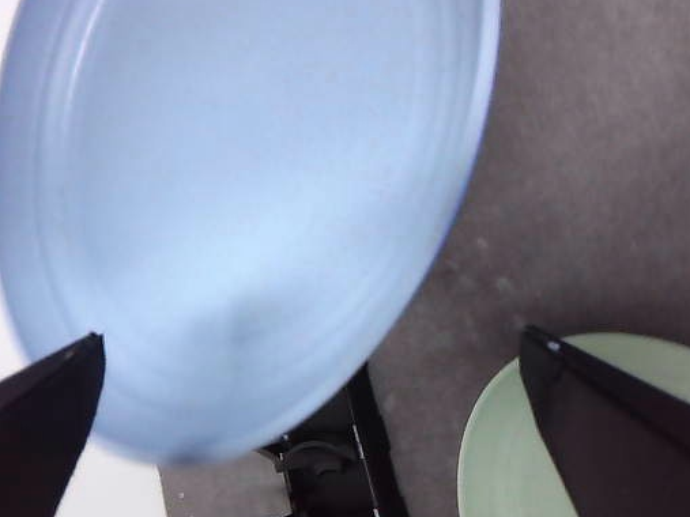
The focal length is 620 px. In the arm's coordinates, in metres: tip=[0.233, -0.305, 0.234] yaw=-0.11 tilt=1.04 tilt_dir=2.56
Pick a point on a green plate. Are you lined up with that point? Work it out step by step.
Green plate: at (501, 483)
Where the gripper would land if it went straight down: (366, 344)
Offset right in the image ~ -0.126 m (measured parallel to the ground, though from here the point appears right of the landing spot)
Offset up in the image ~ -0.108 m
Image right, in the arm's axes = (cos(yaw), sin(yaw)) = (cos(-0.11), sin(-0.11)) = (0.994, -0.110)
Image up, in the arm's axes = (-sin(yaw), cos(yaw)) = (0.110, 0.994)
Move = offset right * image right + offset up * image up = -0.126 * (0.994, -0.110) + (-0.108) * (0.110, 0.994) = (-0.137, -0.093) m
Goal = tip + move = (0.233, -0.305) + (-0.137, -0.093) = (0.096, -0.398) m
Length of the move = sqrt((-0.137)**2 + (-0.093)**2) = 0.166 m
Lined up (within 0.02 m)? 0.166 >= 0.02, so no
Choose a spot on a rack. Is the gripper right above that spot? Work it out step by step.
Rack: at (324, 497)
Where the gripper would land if it went straight down: (366, 344)
Offset right in the image ~ -0.278 m
Offset up in the image ~ -0.161 m
Image right, in the arm's axes = (cos(yaw), sin(yaw)) = (cos(-0.11), sin(-0.11)) = (0.994, -0.110)
Image up, in the arm's axes = (-sin(yaw), cos(yaw)) = (0.110, 0.994)
Move = offset right * image right + offset up * image up = -0.278 * (0.994, -0.110) + (-0.161) * (0.110, 0.994) = (-0.294, -0.129) m
Goal = tip + move = (0.233, -0.305) + (-0.294, -0.129) = (-0.061, -0.434) m
Length of the move = sqrt((-0.294)**2 + (-0.129)**2) = 0.321 m
Lined up (within 0.02 m)? 0.321 >= 0.02, so no
